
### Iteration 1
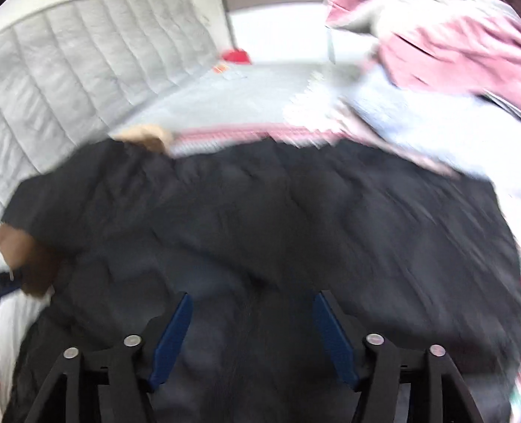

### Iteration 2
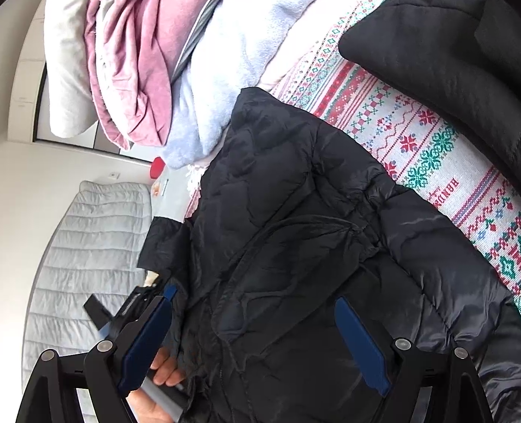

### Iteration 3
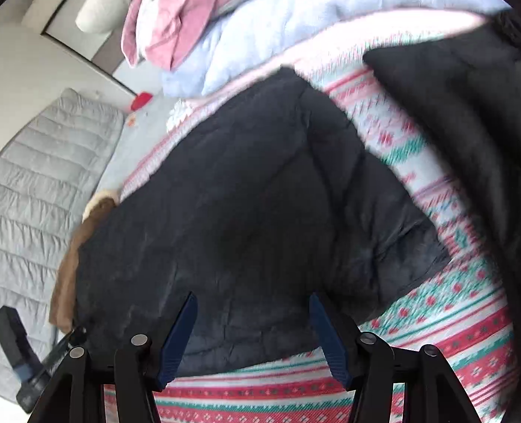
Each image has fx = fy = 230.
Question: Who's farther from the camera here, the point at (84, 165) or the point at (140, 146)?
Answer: The more distant is the point at (84, 165).

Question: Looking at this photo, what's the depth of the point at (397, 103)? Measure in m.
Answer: The point at (397, 103) sits about 0.205 meters away.

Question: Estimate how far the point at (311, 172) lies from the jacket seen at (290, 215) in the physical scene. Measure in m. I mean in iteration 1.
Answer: Estimated: 0.075 meters.

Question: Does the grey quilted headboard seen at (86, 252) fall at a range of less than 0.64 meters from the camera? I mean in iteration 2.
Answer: No.

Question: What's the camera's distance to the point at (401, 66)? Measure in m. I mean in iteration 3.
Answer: Its depth is about 0.171 meters.

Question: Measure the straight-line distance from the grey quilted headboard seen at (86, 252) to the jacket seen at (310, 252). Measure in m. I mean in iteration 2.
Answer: Just about 1.328 meters.

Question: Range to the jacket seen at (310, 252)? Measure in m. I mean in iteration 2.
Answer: It's roughly 0.193 meters from the lens.

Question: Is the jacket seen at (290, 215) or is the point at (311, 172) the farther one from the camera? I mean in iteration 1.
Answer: The point at (311, 172) is farther.

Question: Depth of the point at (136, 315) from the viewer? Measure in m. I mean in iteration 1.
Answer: Depth: 0.180 meters.

